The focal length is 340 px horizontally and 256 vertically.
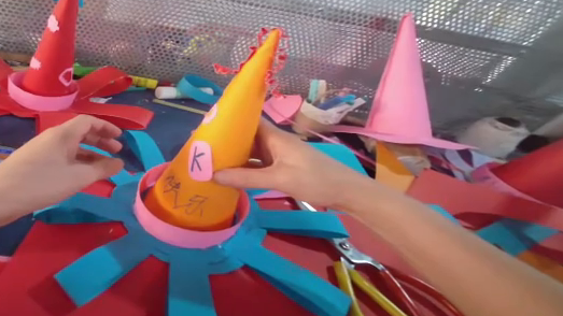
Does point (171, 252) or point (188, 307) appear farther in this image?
point (171, 252)

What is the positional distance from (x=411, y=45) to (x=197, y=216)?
1.680 feet

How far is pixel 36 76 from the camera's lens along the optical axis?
1.191 ft

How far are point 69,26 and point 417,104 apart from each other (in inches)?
21.93

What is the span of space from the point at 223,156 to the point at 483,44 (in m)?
0.672

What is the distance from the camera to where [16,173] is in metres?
0.175

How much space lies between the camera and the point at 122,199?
34.3 centimetres

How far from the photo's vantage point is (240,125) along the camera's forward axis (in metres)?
0.281

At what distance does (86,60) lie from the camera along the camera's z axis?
0.541 metres

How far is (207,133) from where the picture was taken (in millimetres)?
288

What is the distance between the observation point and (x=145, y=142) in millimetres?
419

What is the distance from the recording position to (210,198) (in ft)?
1.070

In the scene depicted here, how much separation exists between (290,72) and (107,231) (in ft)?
1.827

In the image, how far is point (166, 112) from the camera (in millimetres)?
528

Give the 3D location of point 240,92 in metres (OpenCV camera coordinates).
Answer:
(-0.027, -0.066, 0.268)

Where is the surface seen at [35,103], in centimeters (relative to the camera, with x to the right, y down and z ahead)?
(-33.2, -8.8, 39.6)

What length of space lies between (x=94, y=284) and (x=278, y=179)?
6.70 inches

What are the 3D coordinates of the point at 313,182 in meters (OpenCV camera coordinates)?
(0.021, 0.023, 0.299)

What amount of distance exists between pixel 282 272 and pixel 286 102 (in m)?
0.433
